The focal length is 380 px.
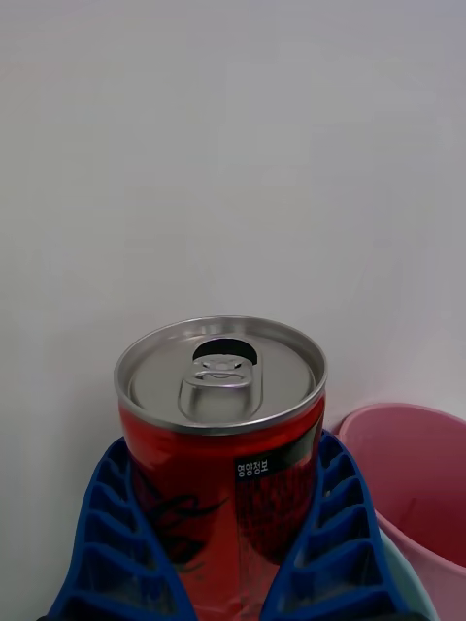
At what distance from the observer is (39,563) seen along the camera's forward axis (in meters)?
0.214

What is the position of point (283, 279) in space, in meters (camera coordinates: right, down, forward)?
(0.032, -0.020, 0.236)

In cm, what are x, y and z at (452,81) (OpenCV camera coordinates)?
(13.8, -14.5, 23.6)

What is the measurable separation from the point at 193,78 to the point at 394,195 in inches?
5.76

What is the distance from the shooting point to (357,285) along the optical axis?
26.6cm

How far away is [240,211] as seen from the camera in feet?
0.690

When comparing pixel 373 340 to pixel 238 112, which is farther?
pixel 373 340

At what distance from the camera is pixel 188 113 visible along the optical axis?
186 mm

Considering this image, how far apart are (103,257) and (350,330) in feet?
0.597

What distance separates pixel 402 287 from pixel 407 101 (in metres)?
0.130

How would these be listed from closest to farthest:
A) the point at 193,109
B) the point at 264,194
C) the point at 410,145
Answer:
the point at 193,109 → the point at 264,194 → the point at 410,145

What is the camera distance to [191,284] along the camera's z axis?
0.695ft

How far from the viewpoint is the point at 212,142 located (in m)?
0.194

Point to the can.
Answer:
(220, 456)

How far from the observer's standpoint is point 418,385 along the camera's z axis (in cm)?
37.4

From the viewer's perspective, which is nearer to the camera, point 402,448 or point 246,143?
point 246,143

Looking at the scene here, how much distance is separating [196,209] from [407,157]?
0.145 metres

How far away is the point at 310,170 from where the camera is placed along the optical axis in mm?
220
